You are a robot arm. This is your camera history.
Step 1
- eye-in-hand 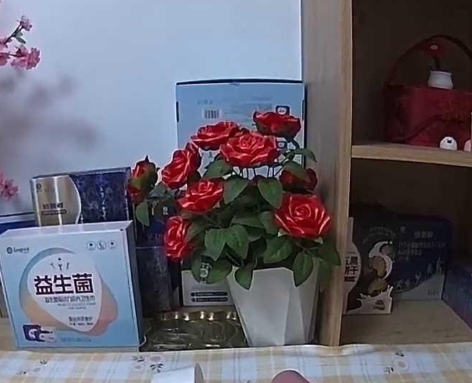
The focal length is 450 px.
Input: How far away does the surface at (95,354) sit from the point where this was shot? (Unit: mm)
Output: Approx. 730 mm.
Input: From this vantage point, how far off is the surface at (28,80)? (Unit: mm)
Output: Approx. 1013 mm.
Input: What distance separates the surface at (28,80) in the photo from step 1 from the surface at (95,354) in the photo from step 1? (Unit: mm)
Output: Approx. 696 mm.
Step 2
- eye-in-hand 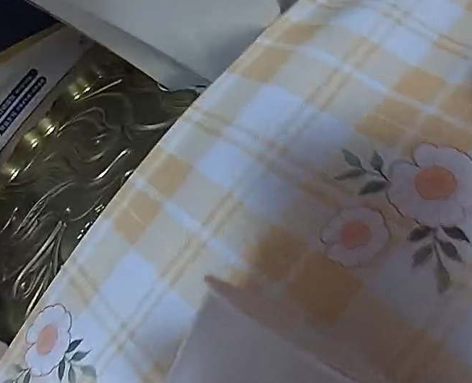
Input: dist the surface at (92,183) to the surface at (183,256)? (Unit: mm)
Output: Approx. 141 mm.
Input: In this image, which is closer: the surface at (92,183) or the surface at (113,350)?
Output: The surface at (113,350).
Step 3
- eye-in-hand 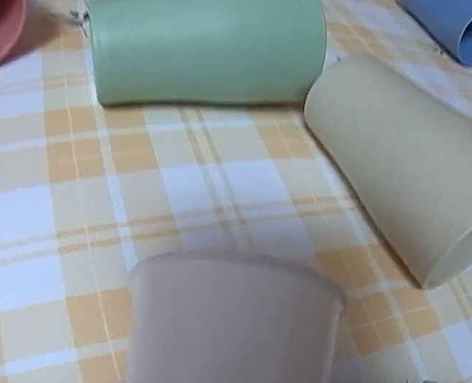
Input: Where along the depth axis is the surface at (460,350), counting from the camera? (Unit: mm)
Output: Approx. 177 mm.
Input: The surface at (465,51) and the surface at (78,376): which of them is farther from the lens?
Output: The surface at (465,51).
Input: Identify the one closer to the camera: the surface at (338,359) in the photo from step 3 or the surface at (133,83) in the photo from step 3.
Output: The surface at (338,359) in the photo from step 3.
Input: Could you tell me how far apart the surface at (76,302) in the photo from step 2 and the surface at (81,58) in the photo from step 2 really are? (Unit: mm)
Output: Approx. 303 mm.
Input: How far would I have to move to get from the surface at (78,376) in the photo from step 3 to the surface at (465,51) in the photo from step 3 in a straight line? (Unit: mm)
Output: Approx. 439 mm.
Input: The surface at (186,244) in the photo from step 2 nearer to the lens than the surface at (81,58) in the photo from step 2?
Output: Yes.
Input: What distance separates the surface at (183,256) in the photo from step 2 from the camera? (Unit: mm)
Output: Approx. 197 mm.
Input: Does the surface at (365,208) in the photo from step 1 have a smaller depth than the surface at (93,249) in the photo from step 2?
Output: No.
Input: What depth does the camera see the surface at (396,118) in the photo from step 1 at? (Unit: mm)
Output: Approx. 909 mm.
